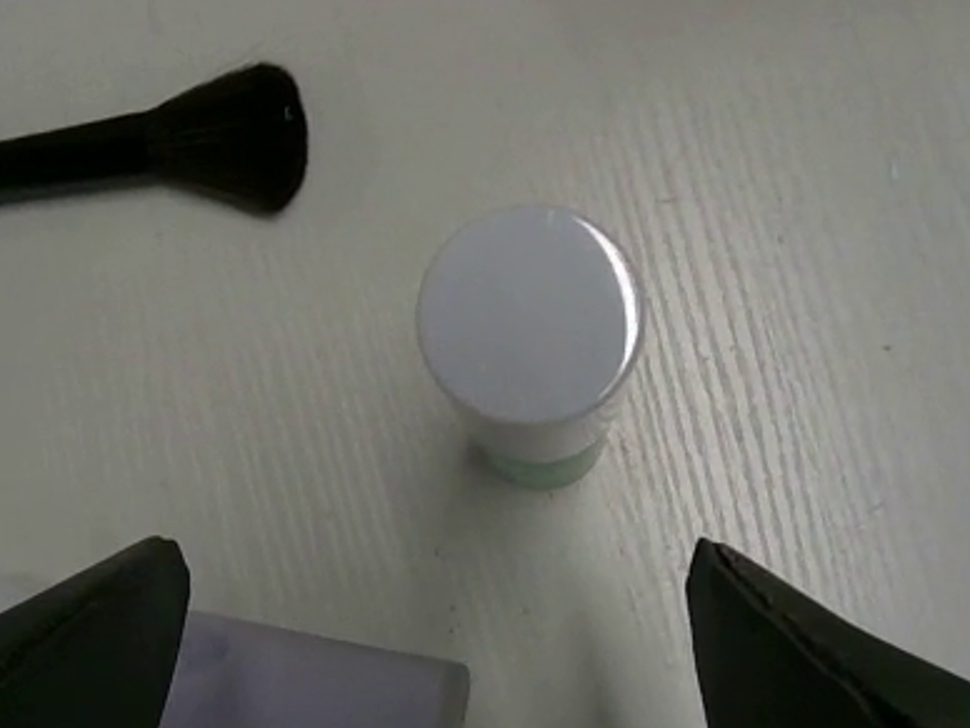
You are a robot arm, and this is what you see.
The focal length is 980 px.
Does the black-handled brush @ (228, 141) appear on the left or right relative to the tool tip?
left

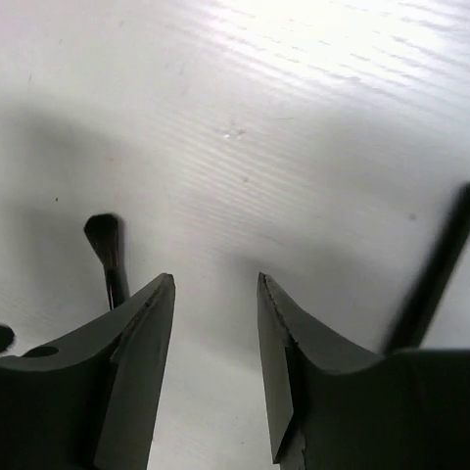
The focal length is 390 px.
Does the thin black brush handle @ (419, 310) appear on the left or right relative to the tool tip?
right

